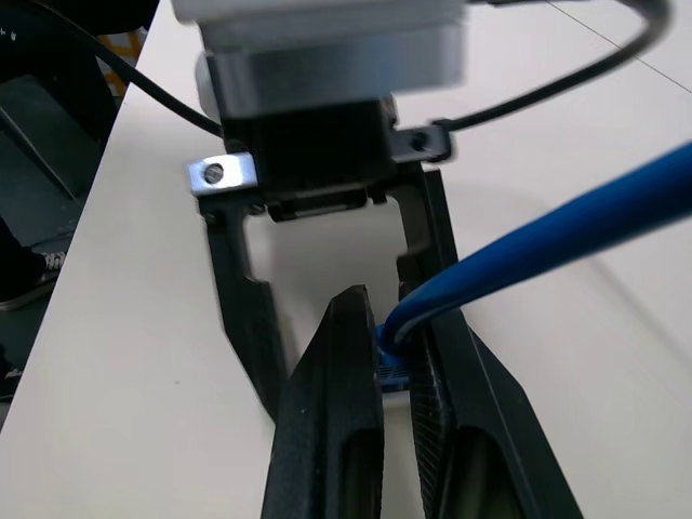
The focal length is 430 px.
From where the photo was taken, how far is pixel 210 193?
0.116 meters

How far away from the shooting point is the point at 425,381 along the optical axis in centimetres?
6.9

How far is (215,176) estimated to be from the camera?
117 millimetres

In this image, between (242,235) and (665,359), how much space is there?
0.172 metres

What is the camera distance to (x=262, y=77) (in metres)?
0.078

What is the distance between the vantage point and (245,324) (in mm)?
119

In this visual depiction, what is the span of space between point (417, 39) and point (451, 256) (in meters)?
0.067

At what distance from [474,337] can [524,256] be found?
0.026m

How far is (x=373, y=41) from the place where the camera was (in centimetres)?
7.6

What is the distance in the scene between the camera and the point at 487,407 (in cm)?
6.2

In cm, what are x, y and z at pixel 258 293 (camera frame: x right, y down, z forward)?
(-2.3, 1.0, 12.0)

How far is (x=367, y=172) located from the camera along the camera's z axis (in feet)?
0.361

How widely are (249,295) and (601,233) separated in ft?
0.305

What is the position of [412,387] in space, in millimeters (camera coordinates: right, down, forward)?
(13, 23, 77)

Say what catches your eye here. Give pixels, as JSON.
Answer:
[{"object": "blue cable", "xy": [562, 231]}]

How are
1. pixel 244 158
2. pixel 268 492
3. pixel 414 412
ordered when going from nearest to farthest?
pixel 268 492 < pixel 414 412 < pixel 244 158

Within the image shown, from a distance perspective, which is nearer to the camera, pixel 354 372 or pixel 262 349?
pixel 354 372

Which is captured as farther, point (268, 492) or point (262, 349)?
point (262, 349)
